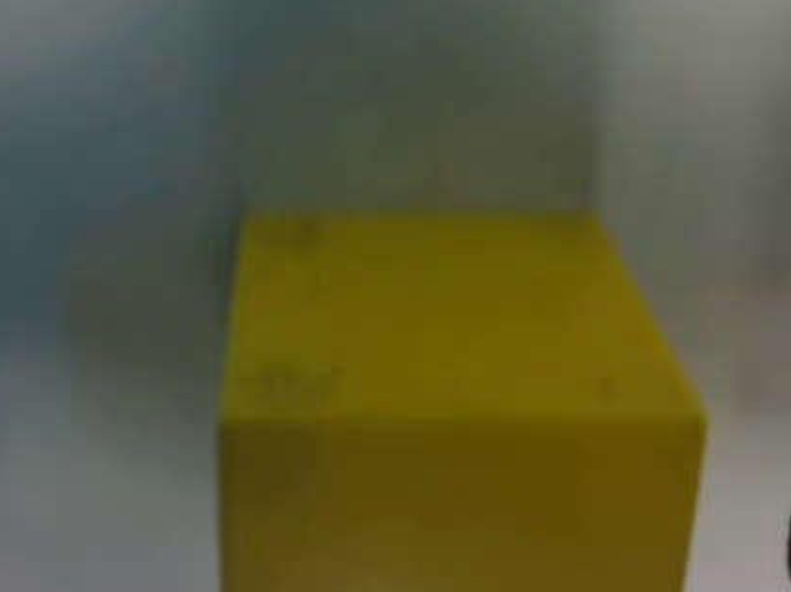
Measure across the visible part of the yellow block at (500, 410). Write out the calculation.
Physical size ≈ 4.2 cm
Endpoints: (223, 410), (700, 410)
Apparent size = 700 - 223 = 477 px
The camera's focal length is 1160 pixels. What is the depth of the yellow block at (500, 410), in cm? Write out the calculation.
Depth = focal length * physical size / apparent size = 1160 * 4.2 / 477 = 10.2 cm
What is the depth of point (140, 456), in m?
0.151
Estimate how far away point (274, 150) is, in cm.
13.6
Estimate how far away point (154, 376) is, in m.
0.147
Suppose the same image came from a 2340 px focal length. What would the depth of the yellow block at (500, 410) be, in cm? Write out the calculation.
Depth = focal length * physical size / apparent size = 2340 * 4.2 / 477 = 20.6 cm
